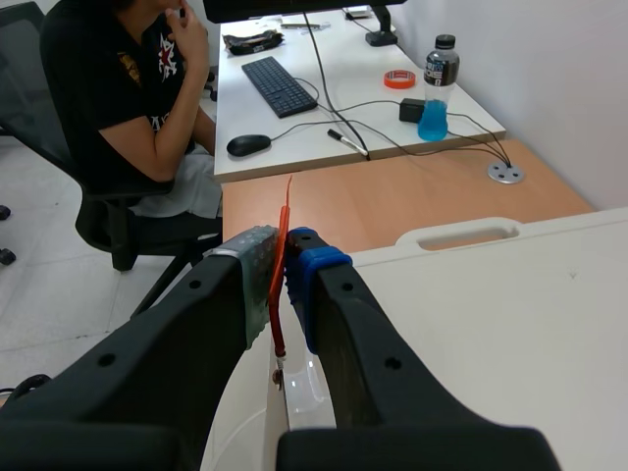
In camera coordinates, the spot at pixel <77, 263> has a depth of sixty-five inches.
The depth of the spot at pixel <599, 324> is twelve inches.
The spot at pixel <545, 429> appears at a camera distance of ten inches.
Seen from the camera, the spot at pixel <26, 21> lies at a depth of forty-one inches.
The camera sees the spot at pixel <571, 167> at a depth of thirty inches.
